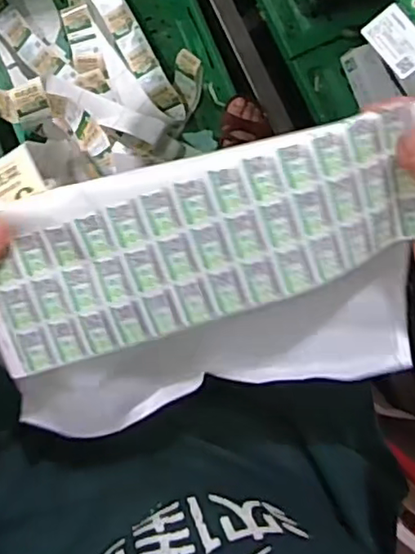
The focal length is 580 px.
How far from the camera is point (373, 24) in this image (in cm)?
48.7

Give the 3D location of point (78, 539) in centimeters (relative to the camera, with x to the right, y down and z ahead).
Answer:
(-9.3, 17.8, 44.3)

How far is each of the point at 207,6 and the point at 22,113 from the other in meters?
0.396

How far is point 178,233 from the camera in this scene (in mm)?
333

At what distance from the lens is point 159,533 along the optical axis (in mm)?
361

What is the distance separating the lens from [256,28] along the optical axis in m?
1.061

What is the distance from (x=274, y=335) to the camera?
428 mm

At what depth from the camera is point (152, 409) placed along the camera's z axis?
415 millimetres

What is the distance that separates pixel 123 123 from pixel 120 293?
85.4cm

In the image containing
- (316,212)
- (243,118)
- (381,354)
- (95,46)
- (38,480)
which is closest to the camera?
(316,212)

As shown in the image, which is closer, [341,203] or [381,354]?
[341,203]

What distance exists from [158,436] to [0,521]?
136 millimetres

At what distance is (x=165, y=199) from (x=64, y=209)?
58 millimetres

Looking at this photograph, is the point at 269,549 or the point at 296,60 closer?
the point at 269,549

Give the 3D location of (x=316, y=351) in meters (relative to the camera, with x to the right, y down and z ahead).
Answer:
(0.071, 0.046, 0.427)

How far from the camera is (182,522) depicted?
368 millimetres

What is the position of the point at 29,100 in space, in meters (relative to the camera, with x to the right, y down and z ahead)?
(-0.298, -0.294, 0.911)

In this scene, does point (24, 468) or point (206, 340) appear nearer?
point (206, 340)

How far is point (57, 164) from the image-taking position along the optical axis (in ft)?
2.081

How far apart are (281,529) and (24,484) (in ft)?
0.737

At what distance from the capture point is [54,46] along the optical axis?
1.100 metres

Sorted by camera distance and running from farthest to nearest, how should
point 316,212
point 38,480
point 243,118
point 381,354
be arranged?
1. point 243,118
2. point 38,480
3. point 381,354
4. point 316,212

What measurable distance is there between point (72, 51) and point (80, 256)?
2.968 ft
